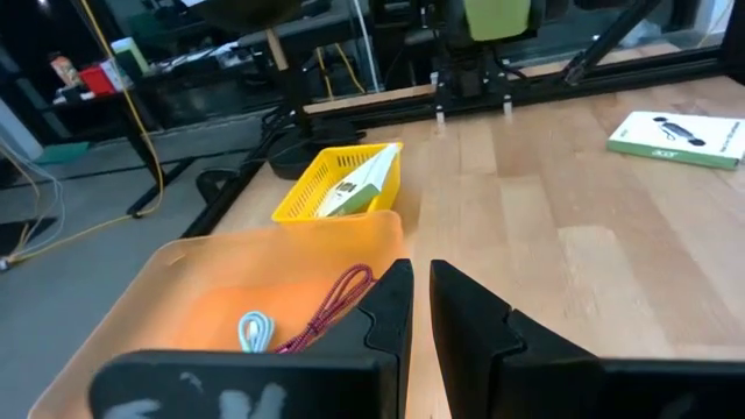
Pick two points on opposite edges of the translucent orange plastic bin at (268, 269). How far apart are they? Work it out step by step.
Physical span: about 27.5 cm
Edges: (78, 350), (400, 226)
Span in pixels = sqrt((400 - 78)^2 + (350 - 226)^2) = 345 px
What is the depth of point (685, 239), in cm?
32.2
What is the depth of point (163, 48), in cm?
300.3
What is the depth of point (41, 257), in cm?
242.2
